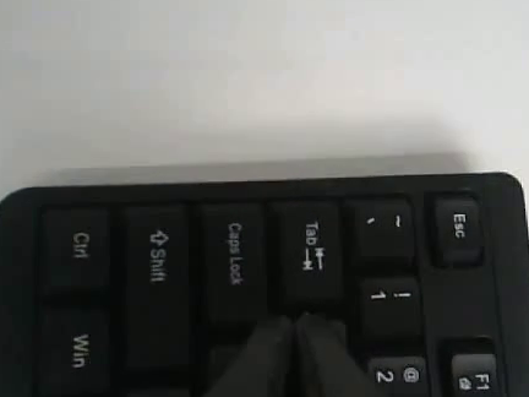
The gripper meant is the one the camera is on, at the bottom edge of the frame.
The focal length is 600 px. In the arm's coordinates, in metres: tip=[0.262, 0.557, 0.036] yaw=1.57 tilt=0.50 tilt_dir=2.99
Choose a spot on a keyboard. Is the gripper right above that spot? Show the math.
Keyboard: pixel (121, 295)
Going straight down, the gripper lands at: (274, 368)
Gap right in the picture ~ -0.038 m
Gap up in the picture ~ 0.019 m
Picture right, in the arm's axes = (cos(yaw), sin(yaw)) = (cos(1.57), sin(1.57)) = (0.001, 1.000)
Picture up, in the arm's axes = (-sin(yaw), cos(yaw)) = (-1.000, 0.001)
Move = gap right * picture right + gap up * picture up = -0.038 * (0.001, 1.000) + 0.019 * (-1.000, 0.001) = (-0.019, -0.038) m
New position = tip + move = (0.262, 0.557) + (-0.019, -0.038) = (0.243, 0.519) m
Distance to move = sqrt((-0.019)**2 + (-0.038)**2) = 0.042 m
Lined up (within 0.02 m)? 0.042 >= 0.02, so no
